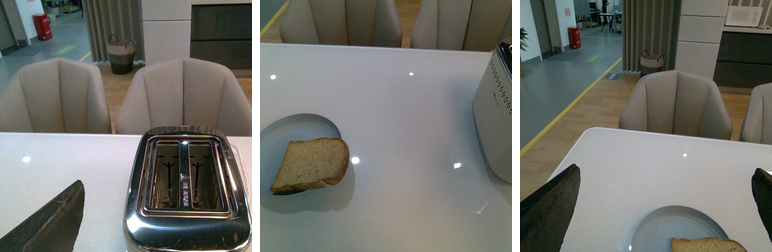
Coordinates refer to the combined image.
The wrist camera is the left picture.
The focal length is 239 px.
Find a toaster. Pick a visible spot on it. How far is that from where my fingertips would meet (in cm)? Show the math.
Where the fingertips would meet: pixel (180, 190), depth ≈ 10.0 cm
Toaster: pixel (186, 230), depth ≈ 25.9 cm
Forward = object depth − fingertip depth = 25.9 − 10.0 = 15.9 cm
Right of the fingertips ≈ 1.9 cm
Down from the fingertips ≈ 8.0 cm
Total distance = √(forward² + right² + down²) = √(15.9² + 1.9² + 8.0²) = 17.9 cm
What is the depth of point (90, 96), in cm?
90.7
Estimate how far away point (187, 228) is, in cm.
26.2
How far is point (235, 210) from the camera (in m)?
0.282
